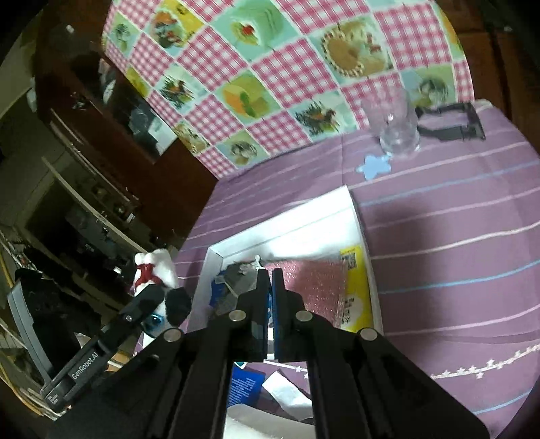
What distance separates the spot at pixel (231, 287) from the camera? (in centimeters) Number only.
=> 24.8
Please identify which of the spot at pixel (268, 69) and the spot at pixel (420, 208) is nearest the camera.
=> spot at pixel (420, 208)
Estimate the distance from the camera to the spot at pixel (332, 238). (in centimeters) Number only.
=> 26.6
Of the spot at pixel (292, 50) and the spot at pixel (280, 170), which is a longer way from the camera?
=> spot at pixel (280, 170)
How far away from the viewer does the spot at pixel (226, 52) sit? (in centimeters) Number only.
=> 28.8
